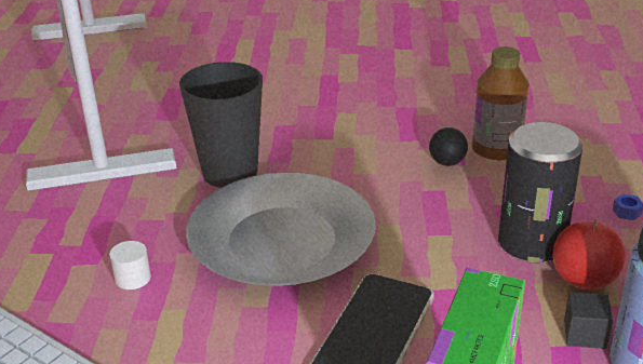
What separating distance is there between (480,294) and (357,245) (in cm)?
30.3

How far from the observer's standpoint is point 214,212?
0.92m

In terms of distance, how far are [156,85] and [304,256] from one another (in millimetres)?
416

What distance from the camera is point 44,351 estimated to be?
76.1 centimetres

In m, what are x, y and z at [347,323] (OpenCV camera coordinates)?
(0.023, 0.123, 0.792)

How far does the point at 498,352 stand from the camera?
0.53 meters

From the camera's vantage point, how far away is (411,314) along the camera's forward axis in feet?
2.62

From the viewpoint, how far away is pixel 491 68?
98.3 cm

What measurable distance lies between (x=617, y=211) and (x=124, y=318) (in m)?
0.50

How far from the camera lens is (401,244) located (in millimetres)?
896

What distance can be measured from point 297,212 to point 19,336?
0.984ft

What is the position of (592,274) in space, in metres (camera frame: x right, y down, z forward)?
(0.240, 0.082, 0.799)

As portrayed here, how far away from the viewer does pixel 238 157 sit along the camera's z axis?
96.2 centimetres

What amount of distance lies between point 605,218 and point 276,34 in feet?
1.91

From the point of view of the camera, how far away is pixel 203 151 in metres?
0.96

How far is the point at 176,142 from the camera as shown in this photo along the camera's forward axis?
106.9 centimetres

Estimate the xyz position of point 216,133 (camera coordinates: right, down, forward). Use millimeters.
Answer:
(-107, -50, 938)
